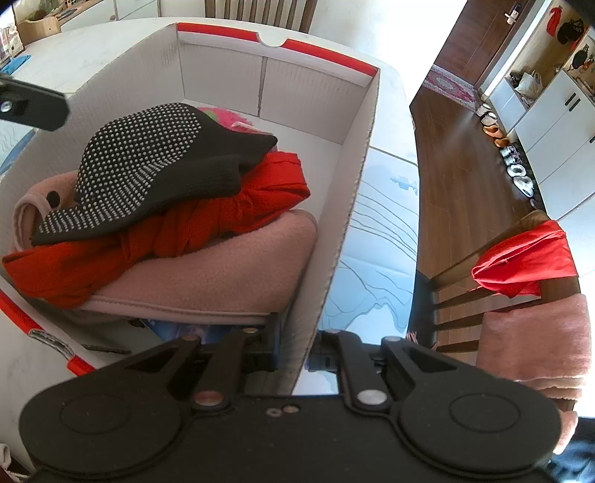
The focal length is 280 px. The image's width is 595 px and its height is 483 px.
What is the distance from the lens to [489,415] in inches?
1.70

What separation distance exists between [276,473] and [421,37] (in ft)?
2.084

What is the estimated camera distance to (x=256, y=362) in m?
0.087

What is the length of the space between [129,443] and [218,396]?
0.083 ft

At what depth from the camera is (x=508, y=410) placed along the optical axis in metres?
0.043

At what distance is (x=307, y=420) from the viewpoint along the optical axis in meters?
0.052

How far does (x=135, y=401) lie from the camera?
0.051m

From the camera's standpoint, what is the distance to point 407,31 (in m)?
0.385

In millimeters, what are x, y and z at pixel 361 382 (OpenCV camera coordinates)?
(15, 33, 66)

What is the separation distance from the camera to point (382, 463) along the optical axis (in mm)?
39

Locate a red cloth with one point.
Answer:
[223,216]

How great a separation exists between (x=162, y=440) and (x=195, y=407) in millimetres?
13

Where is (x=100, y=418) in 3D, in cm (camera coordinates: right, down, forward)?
(-4.6, 3.6, 4.1)

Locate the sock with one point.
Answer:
(149, 164)

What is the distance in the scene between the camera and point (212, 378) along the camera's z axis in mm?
66
